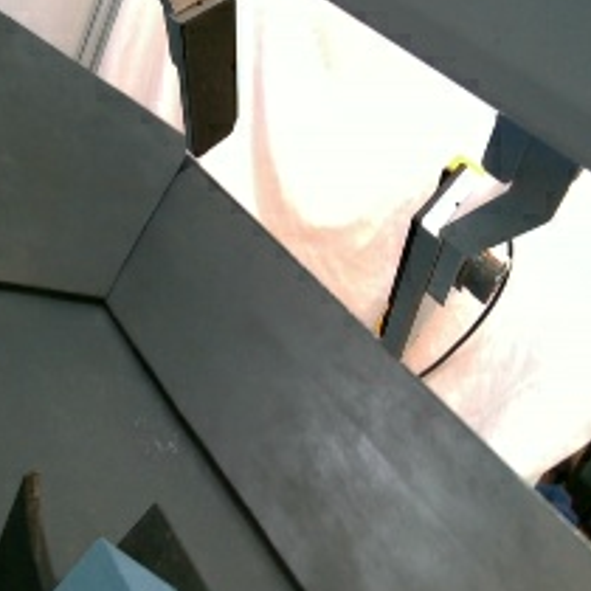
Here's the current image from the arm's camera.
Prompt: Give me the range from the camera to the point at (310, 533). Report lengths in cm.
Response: 37.7

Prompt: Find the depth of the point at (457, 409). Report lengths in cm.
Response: 51.2

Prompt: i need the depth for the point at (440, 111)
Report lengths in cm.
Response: 57.3

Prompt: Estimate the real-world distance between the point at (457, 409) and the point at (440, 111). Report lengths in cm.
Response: 28.0

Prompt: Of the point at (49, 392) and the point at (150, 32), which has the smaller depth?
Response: point at (49, 392)

